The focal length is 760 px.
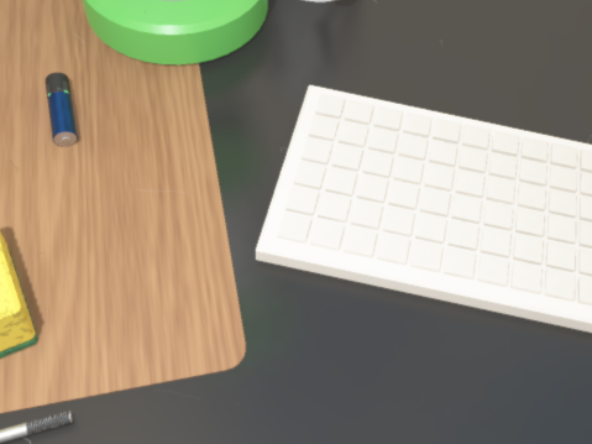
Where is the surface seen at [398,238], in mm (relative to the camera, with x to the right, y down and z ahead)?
(58, 9, 429)

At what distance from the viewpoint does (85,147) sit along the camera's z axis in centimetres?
47.7

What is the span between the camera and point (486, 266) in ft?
1.38

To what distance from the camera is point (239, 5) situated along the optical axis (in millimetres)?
502

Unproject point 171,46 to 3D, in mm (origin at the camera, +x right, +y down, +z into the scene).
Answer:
(-81, -114, 499)

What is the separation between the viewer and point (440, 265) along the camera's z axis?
423 mm

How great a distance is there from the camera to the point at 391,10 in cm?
55.8

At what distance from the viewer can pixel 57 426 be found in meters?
0.38

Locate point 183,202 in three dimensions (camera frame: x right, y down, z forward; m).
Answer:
(-0.066, -0.012, 0.457)

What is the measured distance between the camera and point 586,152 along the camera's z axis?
1.535 ft

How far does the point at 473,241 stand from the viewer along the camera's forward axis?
429 mm

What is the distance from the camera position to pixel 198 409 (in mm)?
391
